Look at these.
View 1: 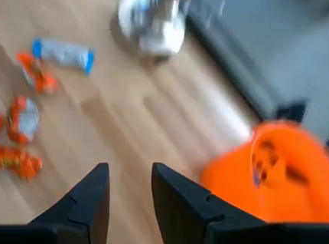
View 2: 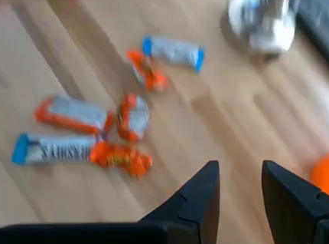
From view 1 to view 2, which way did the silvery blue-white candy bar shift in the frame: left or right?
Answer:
right
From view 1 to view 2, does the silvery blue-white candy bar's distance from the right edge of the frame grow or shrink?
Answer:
shrink
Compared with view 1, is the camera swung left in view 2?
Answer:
yes
